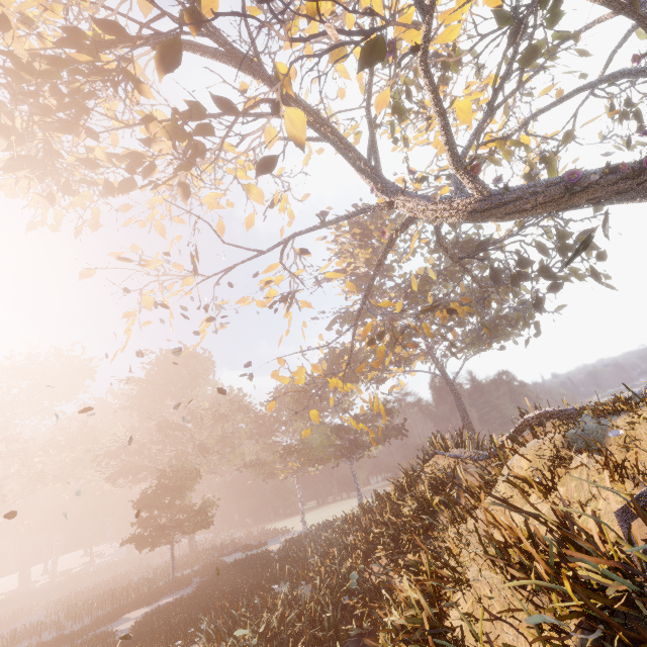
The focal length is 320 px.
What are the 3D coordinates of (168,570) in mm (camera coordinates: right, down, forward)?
(-17029, 27124, 35500)

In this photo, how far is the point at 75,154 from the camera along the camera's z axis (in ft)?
50.0

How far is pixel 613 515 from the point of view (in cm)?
523

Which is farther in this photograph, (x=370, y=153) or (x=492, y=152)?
(x=492, y=152)

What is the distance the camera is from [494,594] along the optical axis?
516 centimetres

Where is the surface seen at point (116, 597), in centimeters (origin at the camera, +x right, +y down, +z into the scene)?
(-1707, 2267, 2672)

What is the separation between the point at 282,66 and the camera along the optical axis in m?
8.98

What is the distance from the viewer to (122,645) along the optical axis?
14.8 metres

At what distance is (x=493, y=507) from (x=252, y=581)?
1798 centimetres

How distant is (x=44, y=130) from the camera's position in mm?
13219

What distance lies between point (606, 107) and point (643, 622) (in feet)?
91.8

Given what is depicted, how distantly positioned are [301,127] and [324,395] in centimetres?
3434

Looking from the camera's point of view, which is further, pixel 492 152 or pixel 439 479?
pixel 492 152

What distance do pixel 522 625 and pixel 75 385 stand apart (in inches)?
2765

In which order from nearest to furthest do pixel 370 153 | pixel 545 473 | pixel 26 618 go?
pixel 545 473, pixel 370 153, pixel 26 618

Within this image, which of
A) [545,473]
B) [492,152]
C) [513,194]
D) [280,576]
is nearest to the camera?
[545,473]

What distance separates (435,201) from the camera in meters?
9.49

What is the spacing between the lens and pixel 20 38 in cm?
1102

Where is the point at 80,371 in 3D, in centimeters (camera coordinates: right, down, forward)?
(-4197, 829, 5584)

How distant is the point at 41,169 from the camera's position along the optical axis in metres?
13.5

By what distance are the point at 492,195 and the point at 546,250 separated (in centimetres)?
589

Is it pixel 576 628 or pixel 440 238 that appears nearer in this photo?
pixel 576 628

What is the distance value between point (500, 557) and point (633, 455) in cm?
340
